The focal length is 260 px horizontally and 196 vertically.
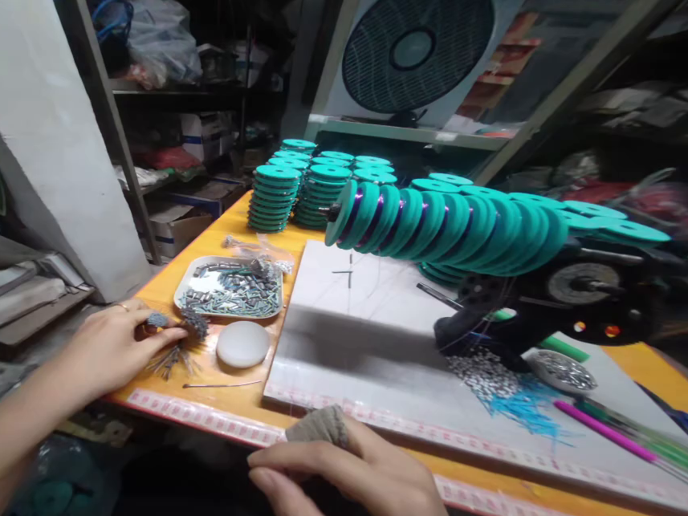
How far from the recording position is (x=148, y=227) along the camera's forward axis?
871mm

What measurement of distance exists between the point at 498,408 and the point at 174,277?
394 mm

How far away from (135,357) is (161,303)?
121 mm

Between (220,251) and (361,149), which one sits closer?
(220,251)

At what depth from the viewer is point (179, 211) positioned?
1063 millimetres

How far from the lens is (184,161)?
951mm

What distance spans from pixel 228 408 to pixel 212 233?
357 mm

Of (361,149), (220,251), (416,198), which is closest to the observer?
(416,198)

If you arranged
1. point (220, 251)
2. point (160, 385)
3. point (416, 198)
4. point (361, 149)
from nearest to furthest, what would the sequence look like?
point (160, 385), point (416, 198), point (220, 251), point (361, 149)

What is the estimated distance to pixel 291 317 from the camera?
0.998 feet

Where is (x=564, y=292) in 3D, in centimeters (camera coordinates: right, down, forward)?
(17.5, 3.9, 29.5)

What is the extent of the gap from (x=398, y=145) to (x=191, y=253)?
3.063 feet

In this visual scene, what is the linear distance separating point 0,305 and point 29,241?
0.883ft

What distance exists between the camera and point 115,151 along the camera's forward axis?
0.62 metres

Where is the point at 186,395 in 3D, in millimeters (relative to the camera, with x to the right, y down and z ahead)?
(-138, 168, 200)

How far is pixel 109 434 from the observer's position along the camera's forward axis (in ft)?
1.21

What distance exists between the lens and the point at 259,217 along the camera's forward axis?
18.21 inches

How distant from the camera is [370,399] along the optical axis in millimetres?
254

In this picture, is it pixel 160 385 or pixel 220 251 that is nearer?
pixel 160 385

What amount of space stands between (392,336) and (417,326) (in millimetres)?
45

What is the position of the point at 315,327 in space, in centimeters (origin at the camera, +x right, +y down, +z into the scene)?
(-3.4, 10.7, 30.3)

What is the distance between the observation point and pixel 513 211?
0.24m

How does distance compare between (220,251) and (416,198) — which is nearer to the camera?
(416,198)
